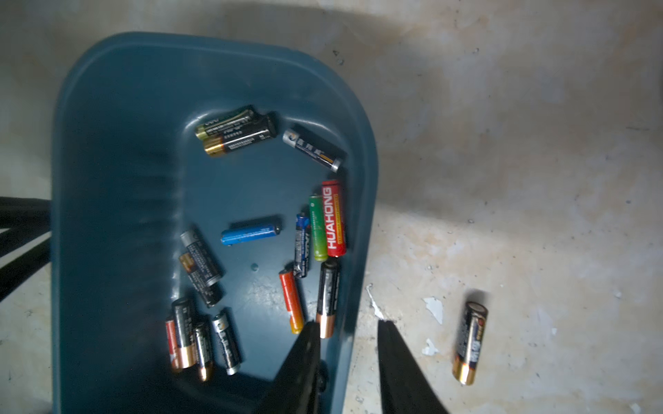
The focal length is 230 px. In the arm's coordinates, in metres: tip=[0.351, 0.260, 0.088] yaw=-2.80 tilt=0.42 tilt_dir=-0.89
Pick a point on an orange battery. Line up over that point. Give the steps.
Orange battery: at (286, 276)
Going straight down, the gripper lands at: (351, 324)
Offset right in the image ~ -0.051 m
Offset up in the image ~ -0.003 m
Image right, in the arm's axes = (cos(yaw), sin(yaw)) = (cos(-2.80), sin(-2.80)) = (-0.942, -0.335)
Image up, in the arm's axes = (-sin(yaw), cos(yaw)) = (0.335, -0.942)
Move = offset right * image right + offset up * image up = -0.051 * (-0.942, -0.335) + (-0.003) * (0.335, -0.942) = (0.047, 0.020) m
New position = tip + move = (0.351, 0.260) + (0.047, 0.020) = (0.398, 0.280) m
Length of the move = sqrt(0.047**2 + 0.020**2) = 0.051 m
Lined up before moving (within 0.02 m)? 0.051 >= 0.02, so no
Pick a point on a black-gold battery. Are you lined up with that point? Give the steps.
Black-gold battery: at (473, 328)
Going straight down, the gripper lands at: (351, 324)
Offset right in the image ~ 0.073 m
Offset up in the image ~ -0.026 m
Image right, in the arm's axes = (cos(yaw), sin(yaw)) = (cos(-2.80), sin(-2.80)) = (-0.942, -0.335)
Image up, in the arm's axes = (-sin(yaw), cos(yaw)) = (0.335, -0.942)
Move = offset right * image right + offset up * image up = 0.073 * (-0.942, -0.335) + (-0.026) * (0.335, -0.942) = (-0.077, 0.000) m
New position = tip + move = (0.351, 0.260) + (-0.077, 0.000) = (0.274, 0.260) m
Length of the move = sqrt((-0.077)**2 + 0.000**2) = 0.077 m
Lined up (within 0.02 m)? 0.077 >= 0.02, so no
